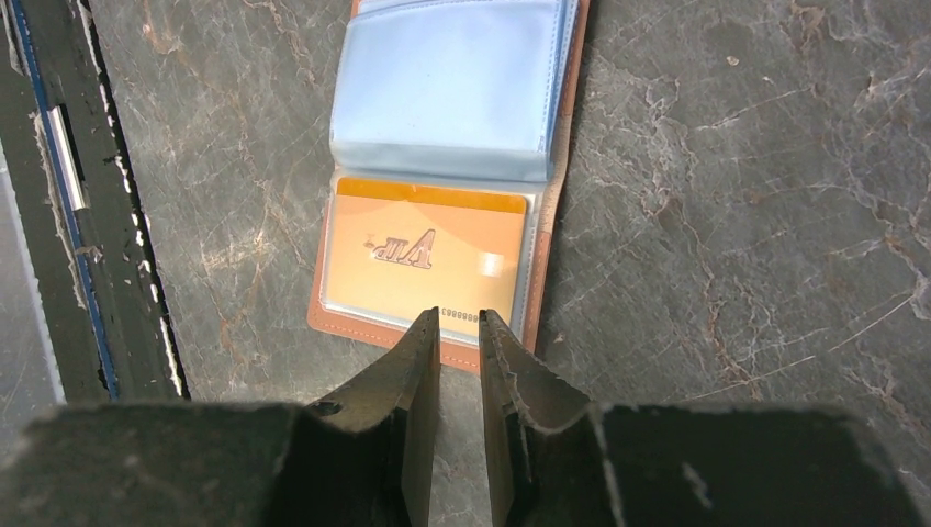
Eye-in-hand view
1. Which direction should the gripper move sideways to give the gold-orange card a wide berth?
Options: left | right
right
2. can you tell me if the card holder at (450, 63) is down or up from the brown wallet in the picture?
Options: down | up
up
3. If the gripper travels 20 centimetres the way it's pointing, do its fingertips pass the point level with the card holder at (450, 63)?
Options: Yes | No
Yes
4. The spot occupied by the card holder at (450, 63) is where the gold-orange card at (422, 240) needs to end up; what move in the camera's left/right, up/down and forward/back directions gets it there?
Options: right: 1.1 centimetres, down: 6.5 centimetres, back: 1.2 centimetres | right: 1.1 centimetres, up: 6.5 centimetres, back: 1.2 centimetres
right: 1.1 centimetres, up: 6.5 centimetres, back: 1.2 centimetres
